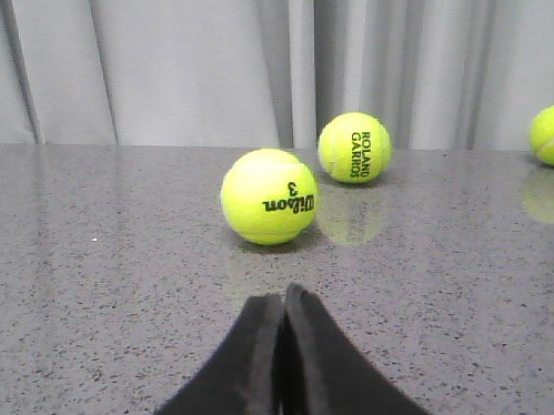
What's the depth to the spot at pixel x=208, y=411?
A. 2.9in
B. 1.5in
A. 2.9in
What's the z-distance of the spot at pixel x=192, y=340 from the camera?
A. 11.2in
B. 16.7in
A. 11.2in
What's the depth to the spot at pixel x=32, y=330?
A. 7.7in
B. 11.6in
C. 17.4in
B. 11.6in
Estimate the distance from the camera to the spot at pixel x=354, y=67.
A. 36.6in
B. 55.3in
C. 15.9in
D. 24.1in
D. 24.1in
